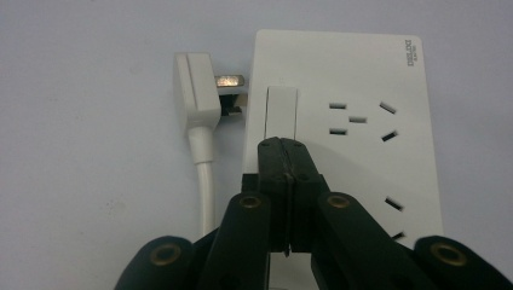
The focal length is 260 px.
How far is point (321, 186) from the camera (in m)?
0.074
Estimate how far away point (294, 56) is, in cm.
12.8
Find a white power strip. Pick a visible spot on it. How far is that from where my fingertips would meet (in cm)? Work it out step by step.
Where the fingertips would meet: pixel (276, 164), depth ≈ 11.2 cm
White power strip: pixel (339, 91), depth ≈ 12.3 cm
Forward = object depth − fingertip depth = 12.3 − 11.2 = 1.1 cm
Right of the fingertips ≈ 3.0 cm
Down from the fingertips ≈ -3.4 cm
Distance = √(forward² + right² + down²) = √(1.1² + 3.0² + (-3.4)²) = 4.7 cm
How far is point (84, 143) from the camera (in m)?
0.148
